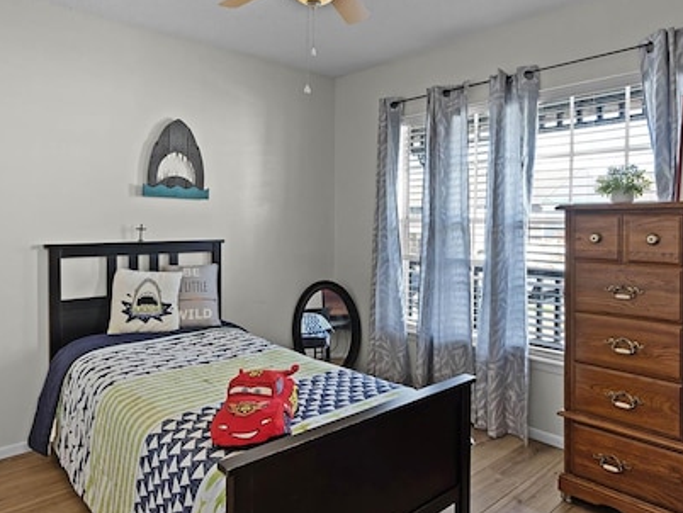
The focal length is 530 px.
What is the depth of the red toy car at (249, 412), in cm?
180.7
